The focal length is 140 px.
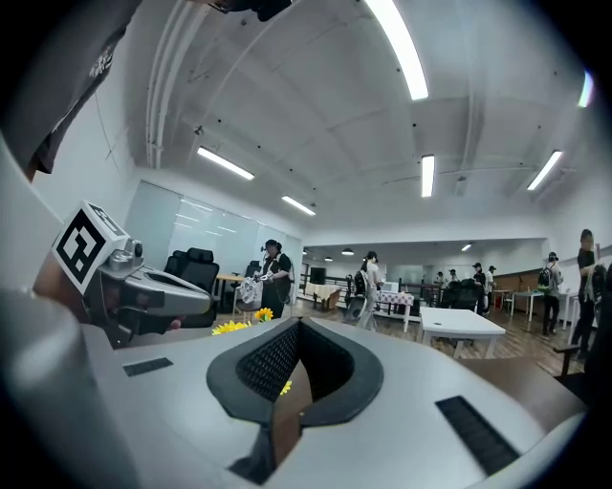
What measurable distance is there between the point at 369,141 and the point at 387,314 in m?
4.58

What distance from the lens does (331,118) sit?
2222mm

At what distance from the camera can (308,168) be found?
3800 mm

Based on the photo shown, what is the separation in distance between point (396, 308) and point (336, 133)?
513.7 cm

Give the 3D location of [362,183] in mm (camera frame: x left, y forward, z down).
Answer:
(-1746, 4059, -1831)

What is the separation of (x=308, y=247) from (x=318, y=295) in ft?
9.08

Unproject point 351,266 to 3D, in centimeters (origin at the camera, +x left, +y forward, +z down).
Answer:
(-229.4, 701.3, 116.5)

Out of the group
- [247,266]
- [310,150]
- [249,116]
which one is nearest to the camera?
[249,116]

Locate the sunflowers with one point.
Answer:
(239,326)

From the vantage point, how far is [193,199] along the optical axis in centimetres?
303.0

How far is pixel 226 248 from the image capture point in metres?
3.71

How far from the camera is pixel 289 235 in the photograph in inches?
218.06

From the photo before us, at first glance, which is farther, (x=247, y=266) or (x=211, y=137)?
(x=247, y=266)

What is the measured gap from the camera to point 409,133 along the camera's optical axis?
2.05 meters

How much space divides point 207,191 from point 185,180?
0.62m

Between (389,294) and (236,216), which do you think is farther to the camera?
(236,216)

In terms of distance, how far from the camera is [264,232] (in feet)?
15.41

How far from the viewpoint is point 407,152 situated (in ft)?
8.22
